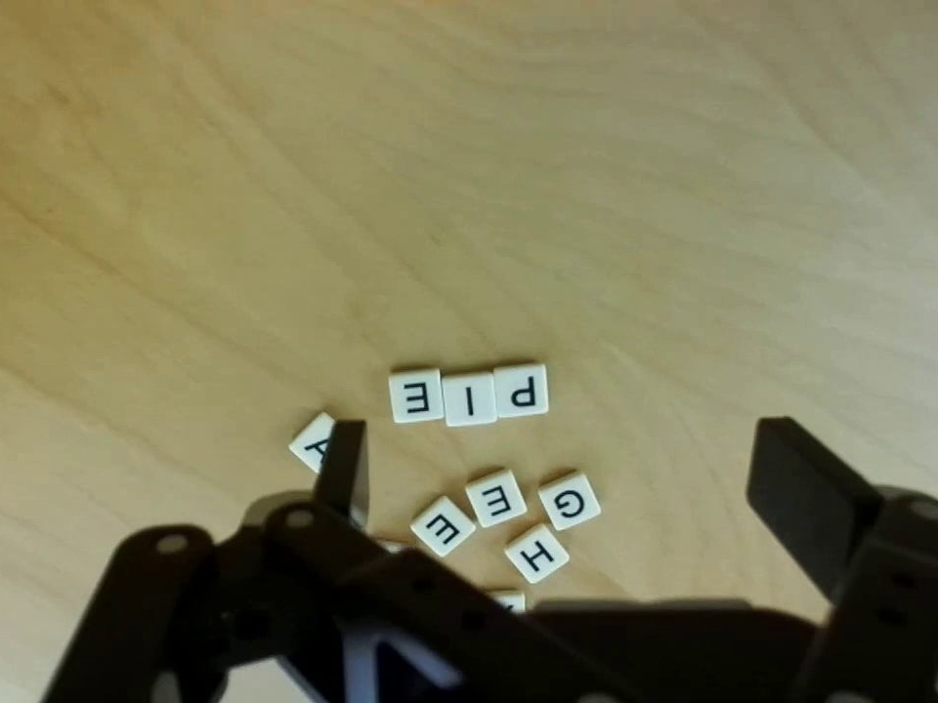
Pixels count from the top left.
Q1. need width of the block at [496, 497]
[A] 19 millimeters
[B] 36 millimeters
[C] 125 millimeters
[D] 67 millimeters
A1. A

